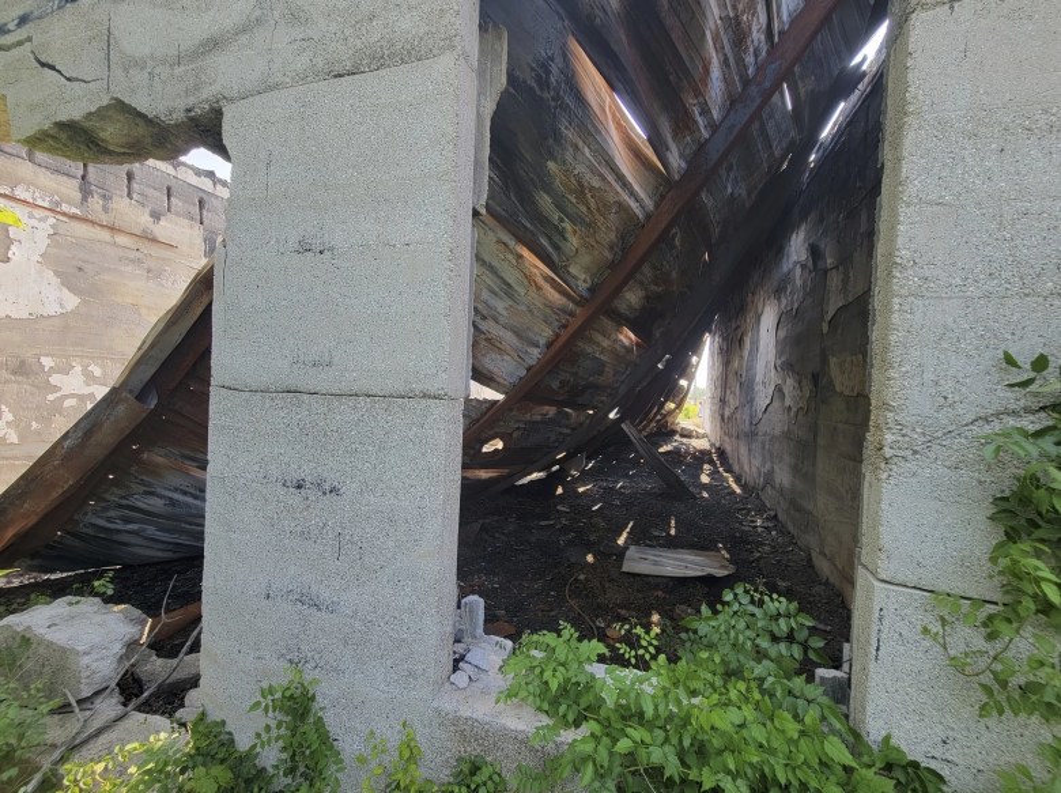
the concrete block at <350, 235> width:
0.67 m
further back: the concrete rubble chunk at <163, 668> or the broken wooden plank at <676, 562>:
The broken wooden plank
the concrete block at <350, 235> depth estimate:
1.51 m
